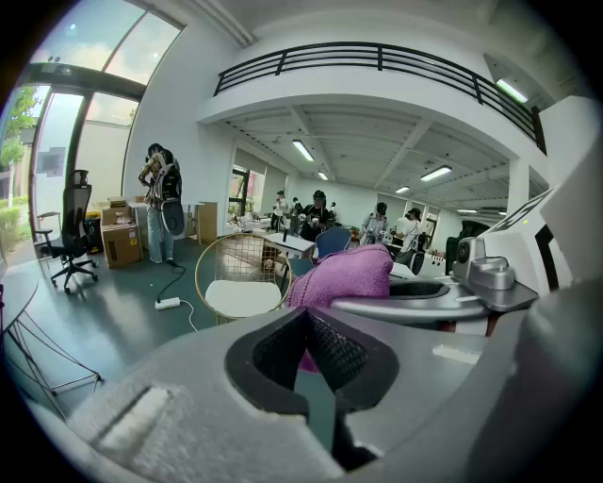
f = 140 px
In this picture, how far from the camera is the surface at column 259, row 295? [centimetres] about 74.6 centimetres
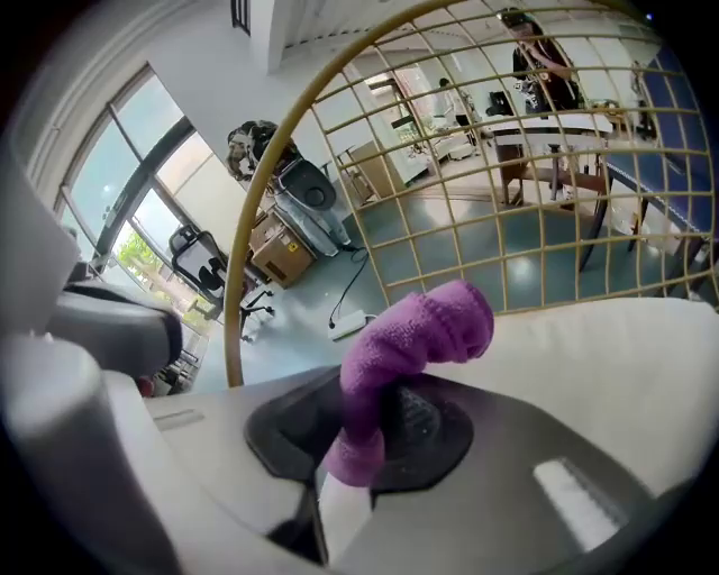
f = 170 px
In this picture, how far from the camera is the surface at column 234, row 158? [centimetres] about 89.3 centimetres
